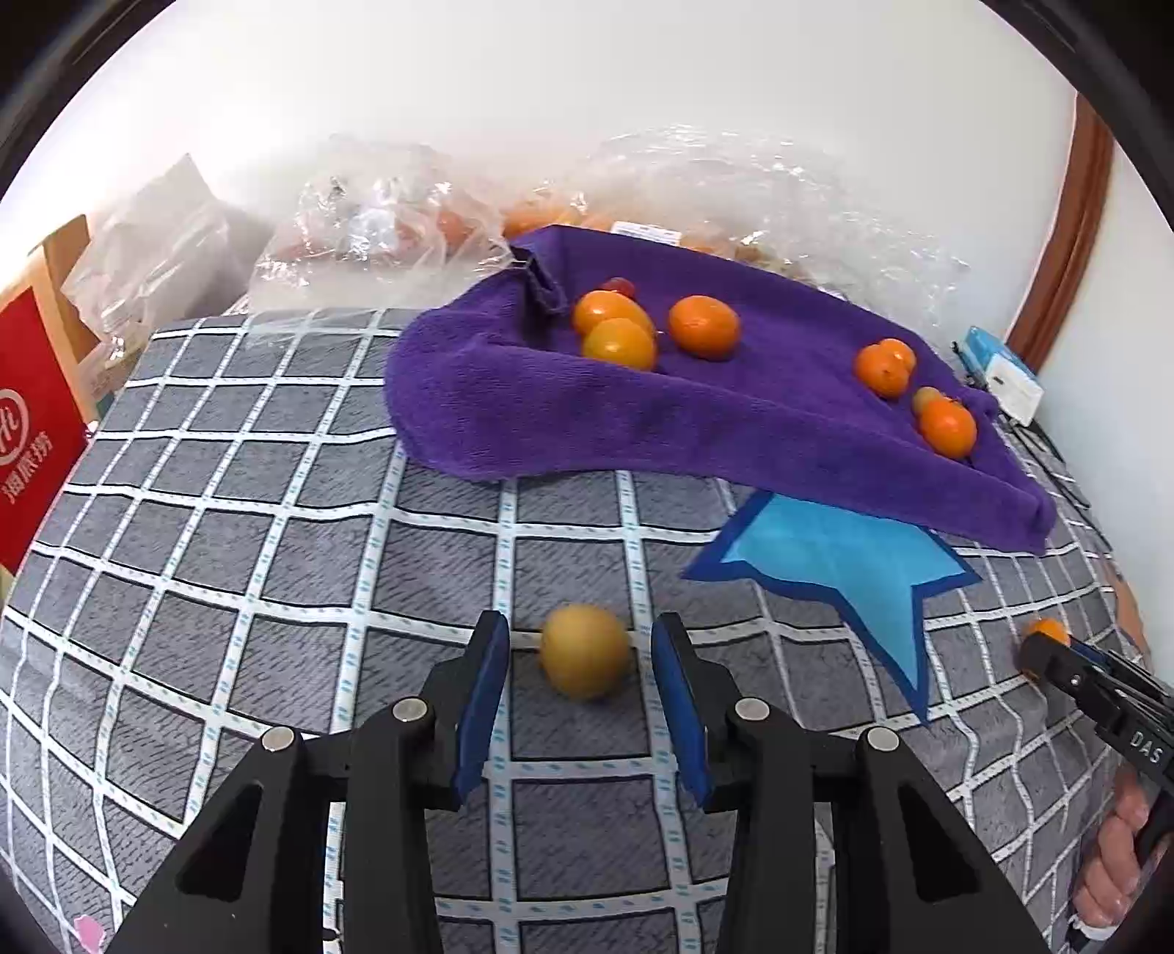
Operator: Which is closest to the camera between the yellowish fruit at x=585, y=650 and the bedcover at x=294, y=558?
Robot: The yellowish fruit
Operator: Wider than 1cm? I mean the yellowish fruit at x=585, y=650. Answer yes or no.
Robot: Yes
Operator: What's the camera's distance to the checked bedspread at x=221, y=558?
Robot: 0.120m
